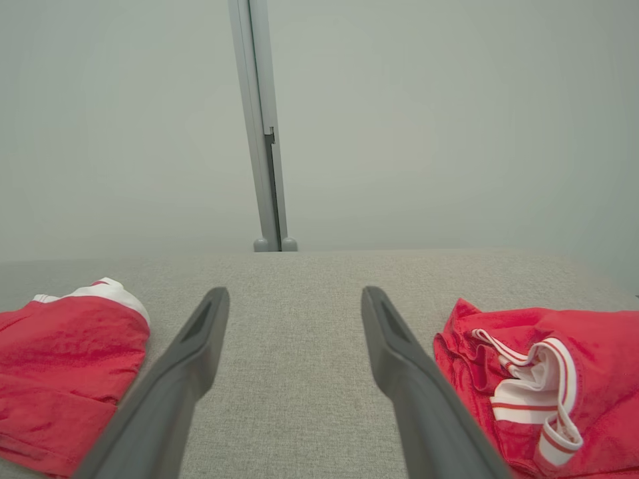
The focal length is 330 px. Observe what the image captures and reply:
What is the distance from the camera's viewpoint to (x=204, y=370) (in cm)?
7.5

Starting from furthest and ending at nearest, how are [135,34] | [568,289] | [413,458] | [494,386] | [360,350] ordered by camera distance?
[135,34]
[568,289]
[360,350]
[494,386]
[413,458]

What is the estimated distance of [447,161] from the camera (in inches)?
29.27

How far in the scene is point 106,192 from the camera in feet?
2.602

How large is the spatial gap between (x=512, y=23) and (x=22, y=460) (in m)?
0.876

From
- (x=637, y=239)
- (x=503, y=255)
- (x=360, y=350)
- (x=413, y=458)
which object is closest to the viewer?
(x=413, y=458)

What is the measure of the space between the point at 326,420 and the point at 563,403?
0.149 m

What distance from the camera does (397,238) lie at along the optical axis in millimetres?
829

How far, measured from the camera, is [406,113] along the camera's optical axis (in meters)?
0.703

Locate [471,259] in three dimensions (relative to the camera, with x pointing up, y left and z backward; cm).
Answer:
(-2.9, -20.7, -47.0)

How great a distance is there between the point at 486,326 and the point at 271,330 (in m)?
0.202

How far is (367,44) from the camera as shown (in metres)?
0.652

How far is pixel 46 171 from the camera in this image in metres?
0.771

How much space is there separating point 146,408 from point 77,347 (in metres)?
0.262

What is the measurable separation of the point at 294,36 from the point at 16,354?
0.663 m

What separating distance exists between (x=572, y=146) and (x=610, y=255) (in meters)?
0.306

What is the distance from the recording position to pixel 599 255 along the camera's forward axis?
2.699ft

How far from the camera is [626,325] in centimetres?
26.6

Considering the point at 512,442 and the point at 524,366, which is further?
the point at 524,366

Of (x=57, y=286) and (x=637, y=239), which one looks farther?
(x=637, y=239)

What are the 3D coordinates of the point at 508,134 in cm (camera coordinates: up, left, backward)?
(21.3, -38.2, -71.4)

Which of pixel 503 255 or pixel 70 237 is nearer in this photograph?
pixel 503 255

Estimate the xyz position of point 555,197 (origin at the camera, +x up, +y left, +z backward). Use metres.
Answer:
(0.090, -0.516, -0.768)
